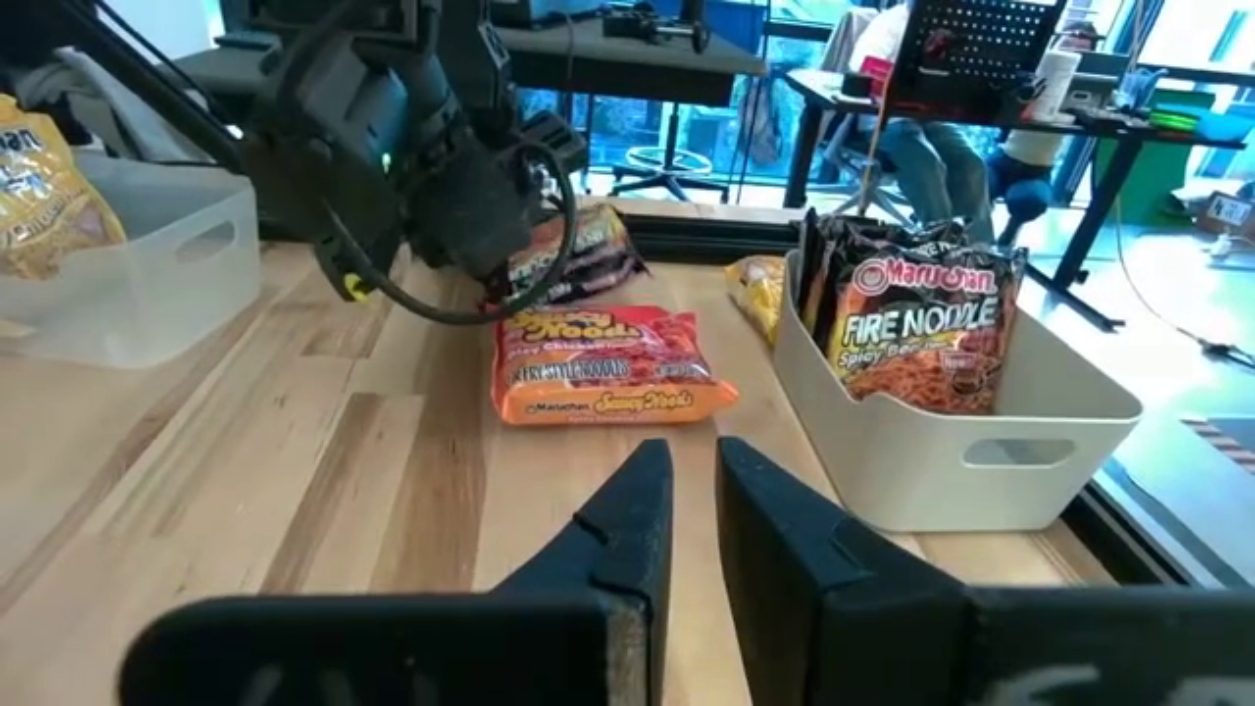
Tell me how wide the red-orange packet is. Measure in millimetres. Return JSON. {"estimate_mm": 127}
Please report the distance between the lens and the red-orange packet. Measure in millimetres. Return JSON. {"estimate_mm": 371}
